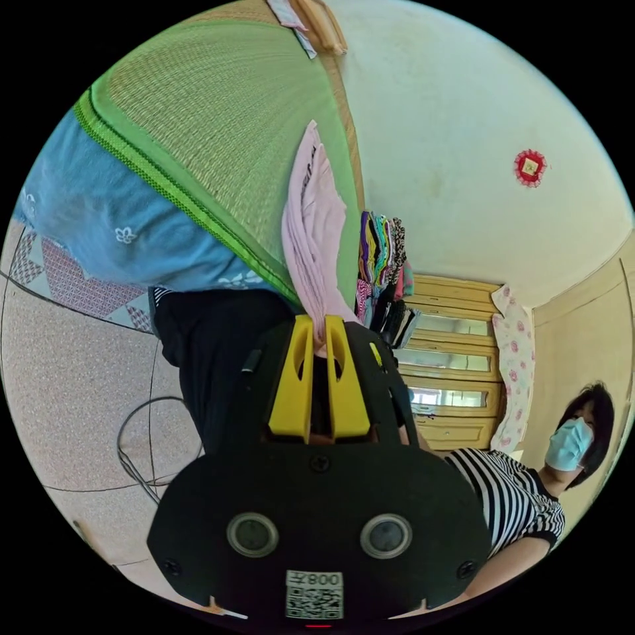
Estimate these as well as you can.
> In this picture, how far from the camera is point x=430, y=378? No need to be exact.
About 249 centimeters
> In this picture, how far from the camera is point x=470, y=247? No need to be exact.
About 192 centimeters
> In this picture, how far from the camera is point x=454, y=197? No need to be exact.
About 131 centimeters
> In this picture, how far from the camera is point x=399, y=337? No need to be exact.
About 220 centimeters
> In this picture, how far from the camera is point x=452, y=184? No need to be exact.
About 118 centimeters
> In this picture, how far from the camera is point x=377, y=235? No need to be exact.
About 154 centimeters
